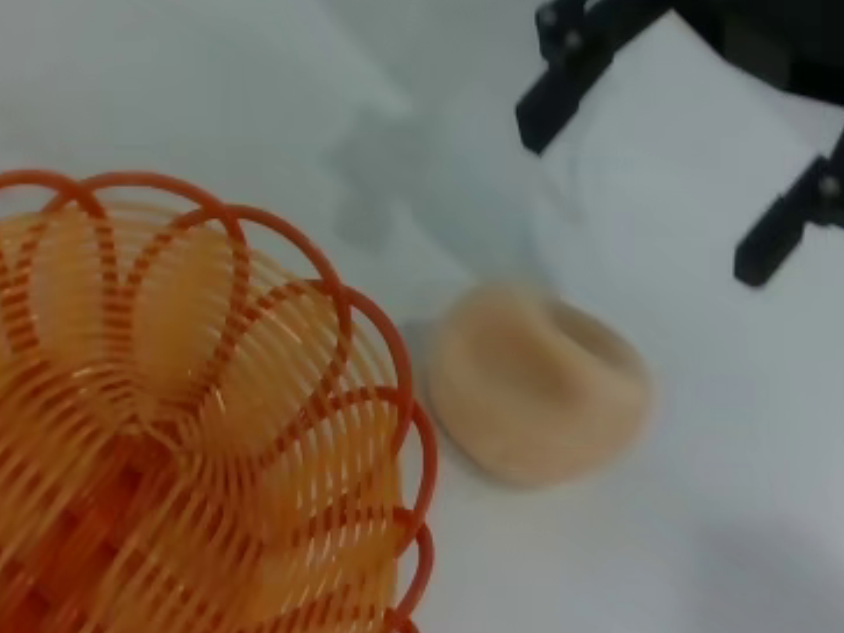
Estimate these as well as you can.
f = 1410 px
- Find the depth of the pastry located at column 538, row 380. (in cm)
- 37.1 cm
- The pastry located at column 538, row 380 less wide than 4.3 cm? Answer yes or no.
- no
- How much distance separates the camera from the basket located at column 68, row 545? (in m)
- 0.299 m
